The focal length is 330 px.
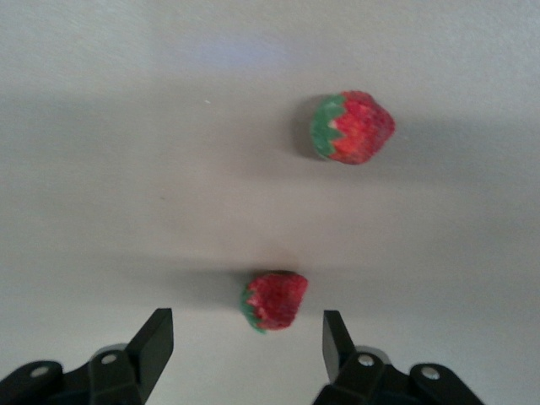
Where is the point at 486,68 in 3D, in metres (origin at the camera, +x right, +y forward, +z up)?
(0.098, 0.147, 0.062)

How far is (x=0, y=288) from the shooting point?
0.636ft

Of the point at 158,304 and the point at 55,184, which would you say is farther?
the point at 158,304

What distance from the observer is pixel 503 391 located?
0.217 m

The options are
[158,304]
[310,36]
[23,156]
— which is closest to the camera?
[310,36]

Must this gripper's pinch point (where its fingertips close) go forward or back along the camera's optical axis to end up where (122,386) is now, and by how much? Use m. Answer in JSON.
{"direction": "back", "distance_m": 0.074}

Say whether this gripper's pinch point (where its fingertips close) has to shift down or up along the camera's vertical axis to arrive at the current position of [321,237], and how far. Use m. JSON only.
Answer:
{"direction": "up", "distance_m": 0.041}

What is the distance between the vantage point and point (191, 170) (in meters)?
0.167

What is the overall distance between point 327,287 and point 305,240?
34 mm

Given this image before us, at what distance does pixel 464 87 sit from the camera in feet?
0.493

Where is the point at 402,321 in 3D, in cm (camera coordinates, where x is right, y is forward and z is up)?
(8.0, 19.8, -7.2)

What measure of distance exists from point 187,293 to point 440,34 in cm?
18.6

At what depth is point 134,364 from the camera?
11.4 cm

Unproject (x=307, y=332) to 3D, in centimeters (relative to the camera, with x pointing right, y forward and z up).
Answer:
(2.2, 20.3, -8.0)

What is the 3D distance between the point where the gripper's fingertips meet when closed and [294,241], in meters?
0.048

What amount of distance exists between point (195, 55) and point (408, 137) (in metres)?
0.108

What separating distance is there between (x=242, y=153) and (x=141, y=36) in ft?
0.224

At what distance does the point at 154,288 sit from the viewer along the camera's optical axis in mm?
193

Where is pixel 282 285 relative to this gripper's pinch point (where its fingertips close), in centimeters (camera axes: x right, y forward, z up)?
(1.6, 1.4, 1.5)

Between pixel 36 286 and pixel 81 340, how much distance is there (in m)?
0.045

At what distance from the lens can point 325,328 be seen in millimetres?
146

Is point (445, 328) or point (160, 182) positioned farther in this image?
point (445, 328)

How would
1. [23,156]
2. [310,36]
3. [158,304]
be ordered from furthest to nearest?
[158,304] > [23,156] > [310,36]

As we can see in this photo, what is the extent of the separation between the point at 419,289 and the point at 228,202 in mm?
122

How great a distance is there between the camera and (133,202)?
174 millimetres

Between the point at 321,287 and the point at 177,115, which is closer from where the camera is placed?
the point at 177,115

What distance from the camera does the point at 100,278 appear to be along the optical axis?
0.191 meters
